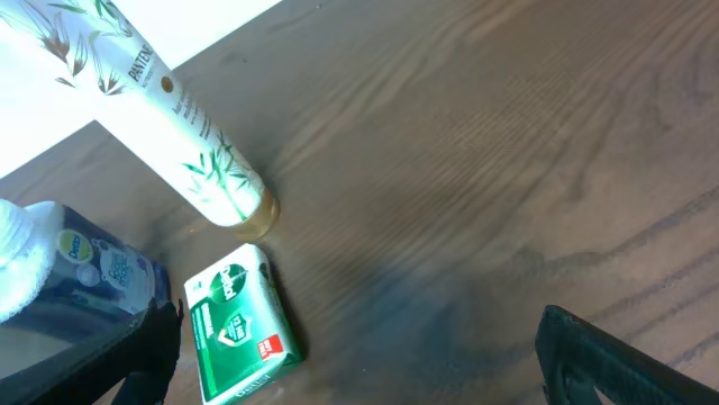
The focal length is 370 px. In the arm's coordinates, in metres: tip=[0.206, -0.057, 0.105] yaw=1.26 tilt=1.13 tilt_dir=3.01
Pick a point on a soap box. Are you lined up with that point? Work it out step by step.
Soap box: at (238, 326)
Going straight down, the gripper lands: below the image
Offset right in the image ~ -0.106 m
Offset up in the image ~ 0.043 m
Image right, in the arm's axes = (cos(yaw), sin(yaw)) = (cos(1.26), sin(1.26)) = (0.306, 0.952)
Image up, in the arm's axes = (-sin(yaw), cos(yaw)) = (-0.952, 0.306)
Move = offset right * image right + offset up * image up = -0.106 * (0.306, 0.952) + 0.043 * (-0.952, 0.306) = (-0.073, -0.088) m
Goal = tip + move = (0.206, -0.057) + (-0.073, -0.088) = (0.133, -0.145) m
Length of the move = sqrt((-0.073)**2 + (-0.088)**2) = 0.114 m
Lined up (within 0.02 m)? 0.114 >= 0.02, so no
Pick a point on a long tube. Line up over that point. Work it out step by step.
Long tube: at (169, 107)
Going straight down, the gripper lands: below the image
Offset right in the image ~ -0.112 m
Offset up in the image ~ 0.136 m
Image right, in the arm's axes = (cos(yaw), sin(yaw)) = (cos(1.26), sin(1.26)) = (0.306, 0.952)
Image up, in the arm's axes = (-sin(yaw), cos(yaw)) = (-0.952, 0.306)
Move = offset right * image right + offset up * image up = -0.112 * (0.306, 0.952) + 0.136 * (-0.952, 0.306) = (-0.164, -0.065) m
Goal = tip + move = (0.206, -0.057) + (-0.164, -0.065) = (0.042, -0.122) m
Length of the move = sqrt((-0.164)**2 + (-0.065)**2) = 0.176 m
Lined up to begin with (within 0.02 m)? 0.176 >= 0.02, so no
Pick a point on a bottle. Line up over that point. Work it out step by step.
Bottle: at (79, 270)
Going straight down, the gripper lands: below the image
Offset right in the image ~ -0.183 m
Offset up in the image ~ 0.065 m
Image right, in the arm's axes = (cos(yaw), sin(yaw)) = (cos(1.26), sin(1.26)) = (0.306, 0.952)
Image up, in the arm's axes = (-sin(yaw), cos(yaw)) = (-0.952, 0.306)
Move = offset right * image right + offset up * image up = -0.183 * (0.306, 0.952) + 0.065 * (-0.952, 0.306) = (-0.118, -0.154) m
Goal = tip + move = (0.206, -0.057) + (-0.118, -0.154) = (0.088, -0.211) m
Length of the move = sqrt((-0.118)**2 + (-0.154)**2) = 0.194 m
Lined up to begin with (within 0.02 m)? 0.194 >= 0.02, so no
